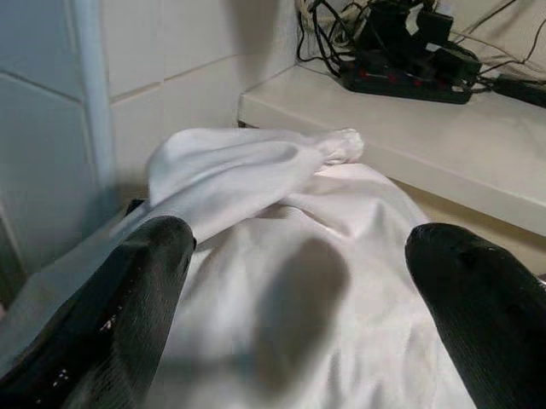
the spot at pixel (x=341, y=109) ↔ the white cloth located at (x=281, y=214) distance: 0.358 metres
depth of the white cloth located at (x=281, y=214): 0.148 metres
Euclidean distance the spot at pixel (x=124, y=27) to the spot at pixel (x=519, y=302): 0.254 metres
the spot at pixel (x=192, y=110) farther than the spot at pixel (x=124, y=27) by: 0.131 metres
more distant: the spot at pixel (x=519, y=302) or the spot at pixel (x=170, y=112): the spot at pixel (x=170, y=112)
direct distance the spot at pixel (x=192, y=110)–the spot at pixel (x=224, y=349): 0.292 metres
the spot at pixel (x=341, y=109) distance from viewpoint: 0.469 metres
